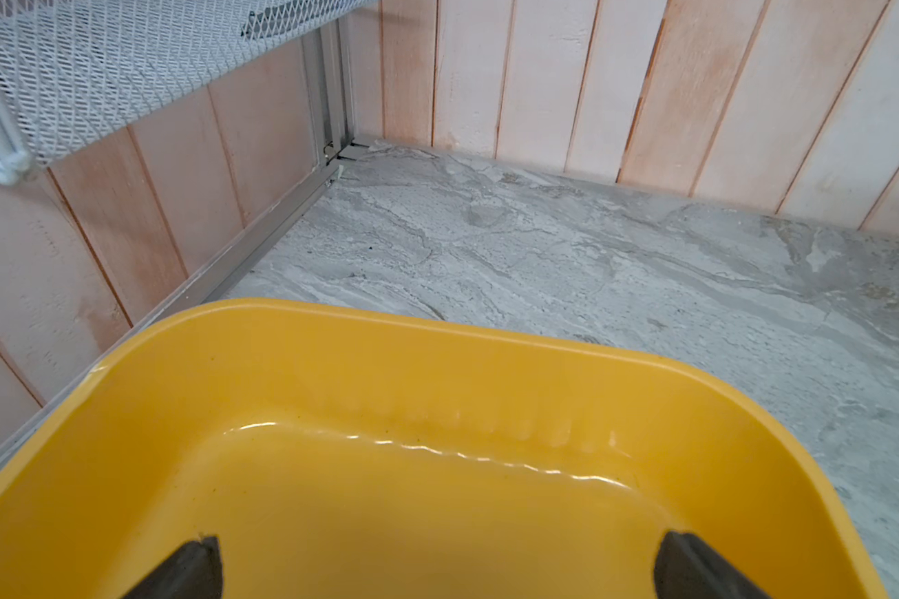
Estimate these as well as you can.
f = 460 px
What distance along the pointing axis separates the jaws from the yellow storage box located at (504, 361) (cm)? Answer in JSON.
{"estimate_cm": 9.2}
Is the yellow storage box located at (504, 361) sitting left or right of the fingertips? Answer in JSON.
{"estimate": "right"}
